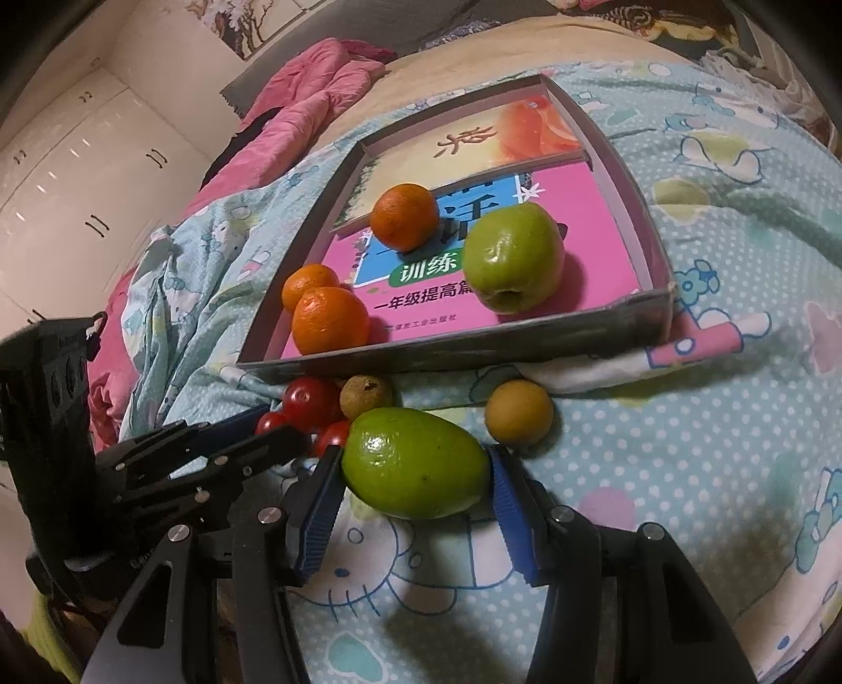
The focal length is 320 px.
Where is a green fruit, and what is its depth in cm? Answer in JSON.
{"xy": [408, 461], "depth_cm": 9.7}
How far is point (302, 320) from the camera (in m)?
0.149
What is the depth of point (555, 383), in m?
0.106
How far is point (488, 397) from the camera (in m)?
0.120
